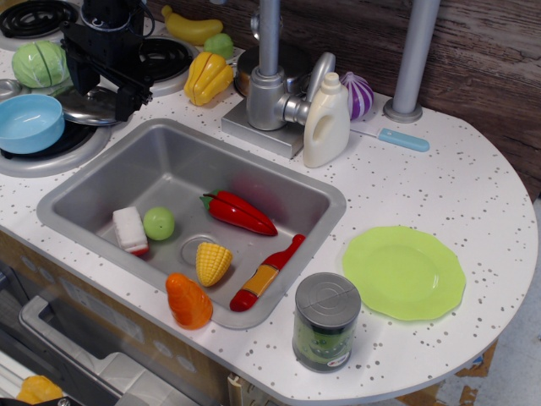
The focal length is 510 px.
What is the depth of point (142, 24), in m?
0.47
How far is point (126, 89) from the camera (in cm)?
47.4
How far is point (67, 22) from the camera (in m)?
0.47
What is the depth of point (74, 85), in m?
0.51
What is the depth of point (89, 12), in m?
0.42
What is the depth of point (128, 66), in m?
0.47
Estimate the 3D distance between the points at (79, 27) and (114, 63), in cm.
5.3
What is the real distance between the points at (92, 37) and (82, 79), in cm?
7.7
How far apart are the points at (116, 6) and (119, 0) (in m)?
0.005
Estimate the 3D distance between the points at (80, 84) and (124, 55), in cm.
7.3
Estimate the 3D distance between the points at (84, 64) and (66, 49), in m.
0.02
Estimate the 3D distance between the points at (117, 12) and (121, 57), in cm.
6.0
